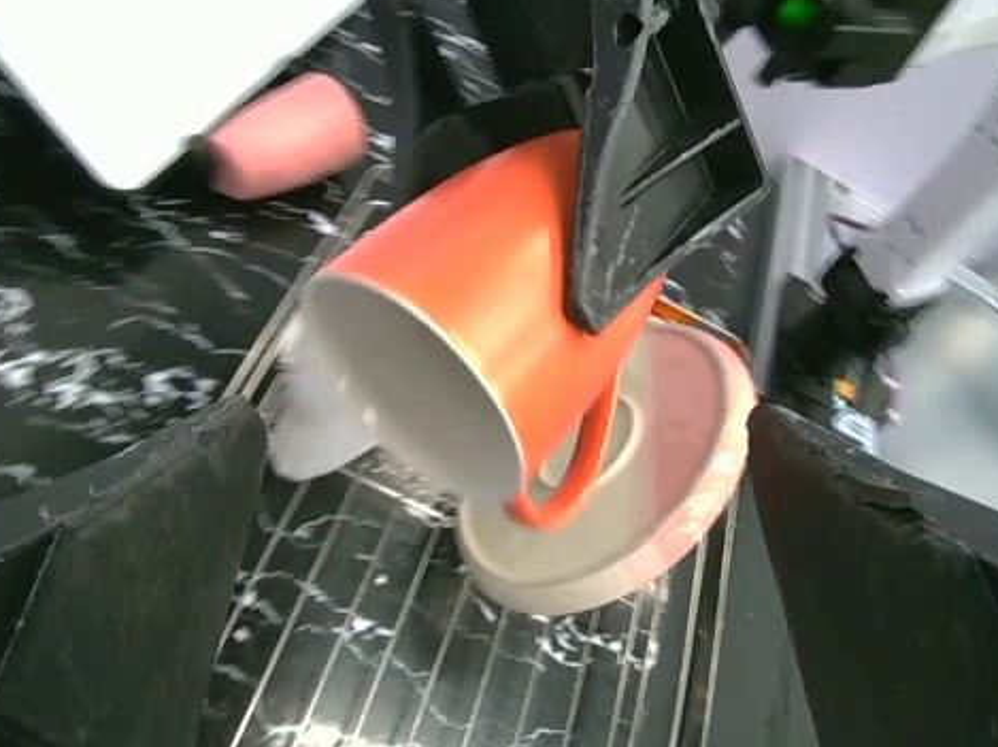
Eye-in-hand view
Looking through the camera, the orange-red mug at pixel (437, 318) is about 0.20 m away.
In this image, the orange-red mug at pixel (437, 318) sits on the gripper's left.
